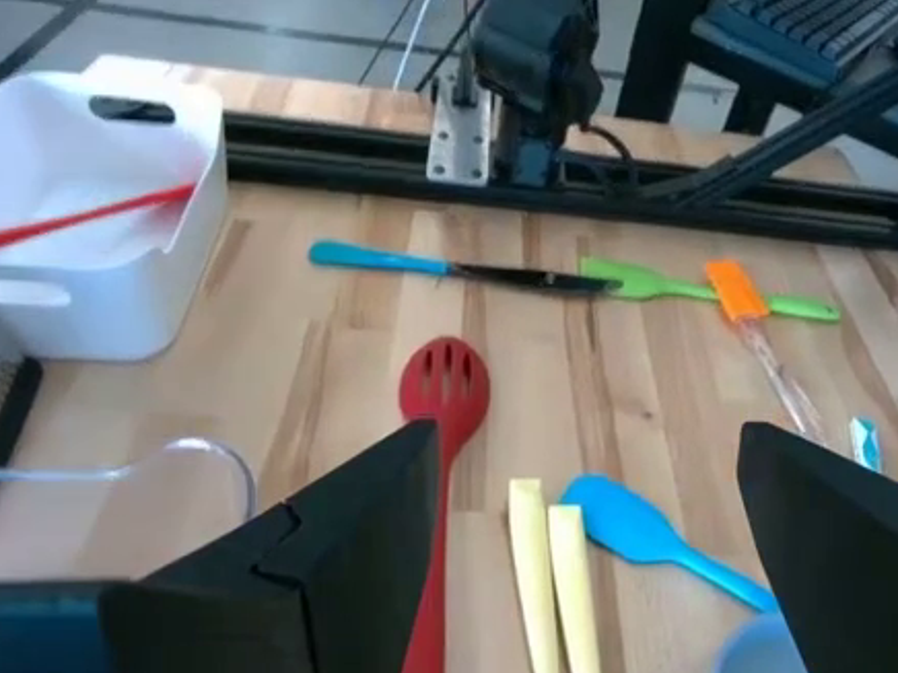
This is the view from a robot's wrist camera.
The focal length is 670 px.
(1) Which horizontal direction should the blue spatula at (629, 527) be moved so that it is in the centre of the image, not off to one side?
Solution: Left
(2) Going by the photo, to move the blue spatula at (629, 527) to where the slim blue utensil handle at (330, 254) is, would you go right or left?
Solution: Left
(3) For the red spoon at (445, 375), the stationary target, which direction must the blue spatula at (629, 527) be moved horizontally in the image?
Solution: Left
(4) Picture-wise, does getting the red spoon at (445, 375) to the blue spatula at (629, 527) require moving it down or up?
Solution: Down
